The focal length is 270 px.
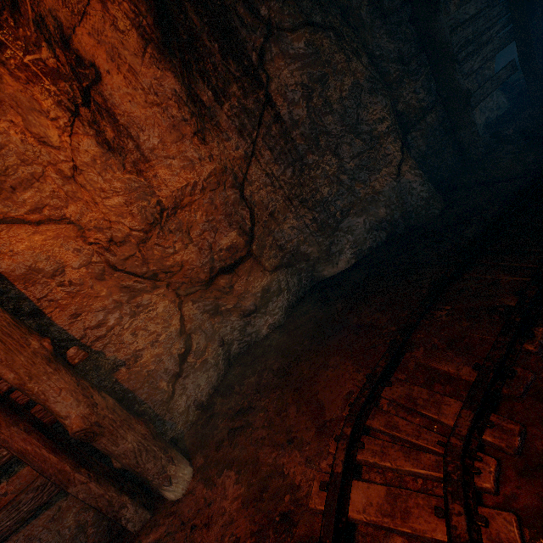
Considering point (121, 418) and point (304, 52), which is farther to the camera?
point (304, 52)

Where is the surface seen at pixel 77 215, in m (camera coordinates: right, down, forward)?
(-1.98, -0.58, 2.77)

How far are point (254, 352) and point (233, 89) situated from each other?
3.62 m

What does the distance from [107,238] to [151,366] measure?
165cm

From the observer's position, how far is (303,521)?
198 centimetres

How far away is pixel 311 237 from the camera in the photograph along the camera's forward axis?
4.38 meters

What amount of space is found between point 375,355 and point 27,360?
299cm

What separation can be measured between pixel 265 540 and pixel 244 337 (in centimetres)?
246

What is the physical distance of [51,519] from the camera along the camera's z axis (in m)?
2.57

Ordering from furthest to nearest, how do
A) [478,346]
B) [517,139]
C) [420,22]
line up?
[517,139]
[420,22]
[478,346]

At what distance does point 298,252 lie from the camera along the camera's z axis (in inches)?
175

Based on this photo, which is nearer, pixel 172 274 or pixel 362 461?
pixel 362 461

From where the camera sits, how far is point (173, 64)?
284 centimetres

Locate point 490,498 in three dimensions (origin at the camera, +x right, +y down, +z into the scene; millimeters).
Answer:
(1233, 1276, 1526)

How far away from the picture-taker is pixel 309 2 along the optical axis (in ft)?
12.3

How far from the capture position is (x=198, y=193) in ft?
10.5

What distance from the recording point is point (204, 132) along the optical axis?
10.5ft

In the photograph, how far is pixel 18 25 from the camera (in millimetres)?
2027

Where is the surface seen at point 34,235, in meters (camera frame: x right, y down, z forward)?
(-2.31, -0.35, 2.65)

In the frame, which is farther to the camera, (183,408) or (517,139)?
(517,139)

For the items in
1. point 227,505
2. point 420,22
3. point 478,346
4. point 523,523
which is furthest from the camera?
point 420,22

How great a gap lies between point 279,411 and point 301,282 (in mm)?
2164

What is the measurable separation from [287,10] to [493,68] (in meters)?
5.94
